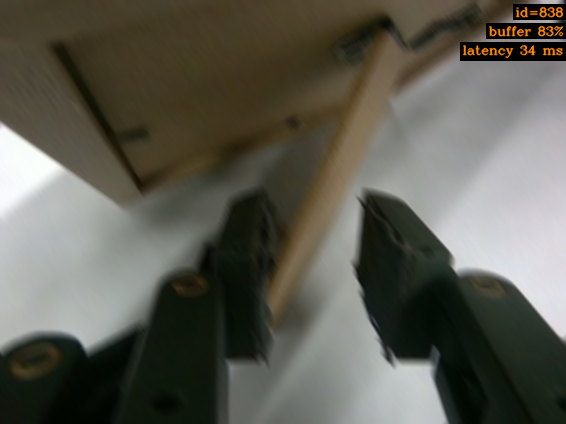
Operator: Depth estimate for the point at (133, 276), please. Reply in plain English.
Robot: In camera coordinates, the point at (133, 276) has a depth of 5.0 in.
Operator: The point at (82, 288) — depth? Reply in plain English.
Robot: From where the picture was taken, the point at (82, 288) is about 4.9 in away.
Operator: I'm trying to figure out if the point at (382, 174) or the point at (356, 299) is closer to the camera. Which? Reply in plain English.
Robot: Looking at the point at (382, 174) and the point at (356, 299), what sits nearer the lens is the point at (356, 299).
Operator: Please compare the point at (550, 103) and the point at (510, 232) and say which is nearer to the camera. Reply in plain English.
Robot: Between the point at (550, 103) and the point at (510, 232), the one that comes first in depth is the point at (510, 232).
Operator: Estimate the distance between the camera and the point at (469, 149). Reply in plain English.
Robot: From the lens, the point at (469, 149) is about 6.4 in away.
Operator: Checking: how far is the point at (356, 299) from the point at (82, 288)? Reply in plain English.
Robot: The 3D distance between the point at (356, 299) and the point at (82, 288) comes to 3.6 in.
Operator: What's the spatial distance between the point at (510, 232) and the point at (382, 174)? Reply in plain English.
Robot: Between the point at (510, 232) and the point at (382, 174), the distance is 2.1 in.
